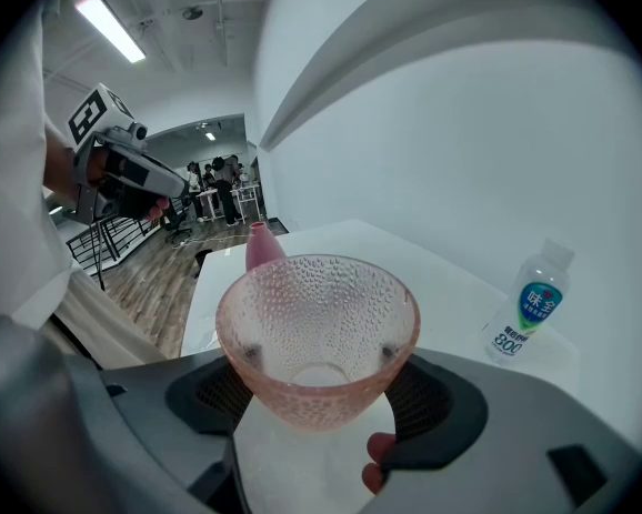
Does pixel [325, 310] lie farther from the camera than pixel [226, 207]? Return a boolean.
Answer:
False
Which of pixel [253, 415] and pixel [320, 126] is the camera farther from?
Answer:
Pixel [320, 126]
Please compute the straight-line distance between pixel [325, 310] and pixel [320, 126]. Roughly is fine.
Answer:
1145 mm
